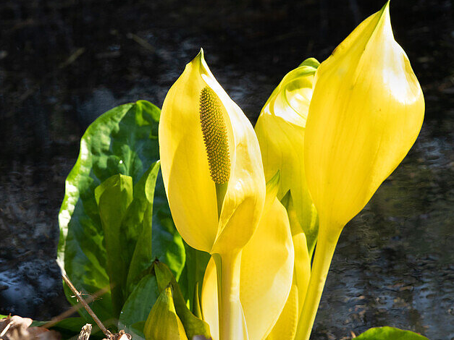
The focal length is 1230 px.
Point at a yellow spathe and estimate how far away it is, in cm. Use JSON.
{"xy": [355, 137], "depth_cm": 84.7}
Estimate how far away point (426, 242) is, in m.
1.10
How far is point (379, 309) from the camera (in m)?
1.02
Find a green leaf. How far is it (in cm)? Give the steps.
Position in the image: (80, 204)
Opposite edges: (97, 314), (129, 104)
Size in pixels = √((129 - 97)² + (314 - 104)²) = 212 px
Real size ≈ 17.3 cm
Depth = focal length · real size / size in pixels = 1230 · 17.3 / 212 = 100.4 cm
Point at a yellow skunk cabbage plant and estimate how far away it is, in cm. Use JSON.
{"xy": [242, 211], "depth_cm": 83.0}
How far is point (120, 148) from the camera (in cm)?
101.6
